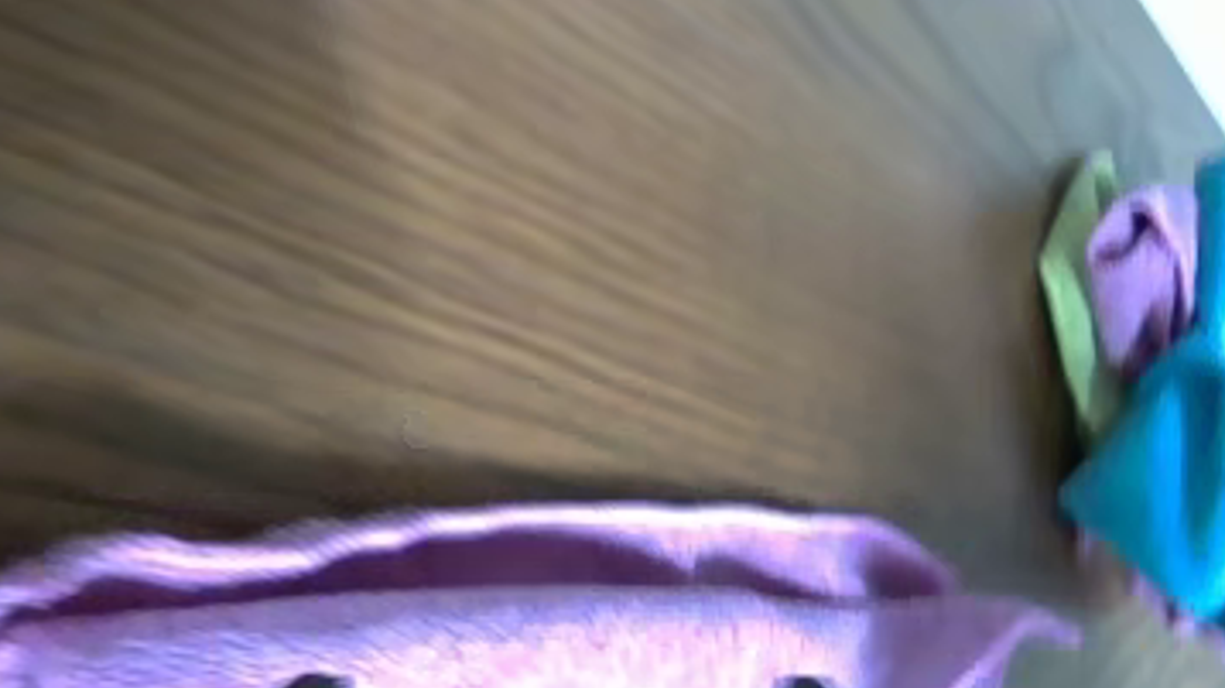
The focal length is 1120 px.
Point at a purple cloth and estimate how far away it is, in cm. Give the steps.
Location: (1141, 251)
Endpoints: (1142, 189), (1142, 371)
Size in the image = 371 - 189 = 182 px
Real size ≈ 7.4 cm
Depth = focal length · real size / size in the image = 1120 · 7.4 / 182 = 45.5 cm
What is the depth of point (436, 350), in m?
0.215
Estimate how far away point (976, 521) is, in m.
0.410
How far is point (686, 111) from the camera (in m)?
0.274
